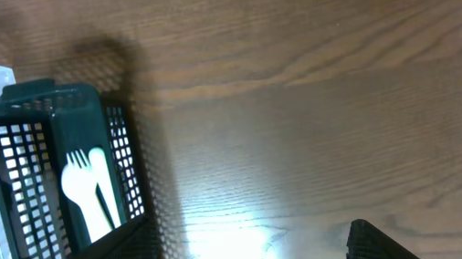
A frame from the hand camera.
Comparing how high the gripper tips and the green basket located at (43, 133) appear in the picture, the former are lower.
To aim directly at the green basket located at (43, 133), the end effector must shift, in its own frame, down.
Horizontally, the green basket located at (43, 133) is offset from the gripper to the left.
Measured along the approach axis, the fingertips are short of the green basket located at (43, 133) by 25 centimeters.
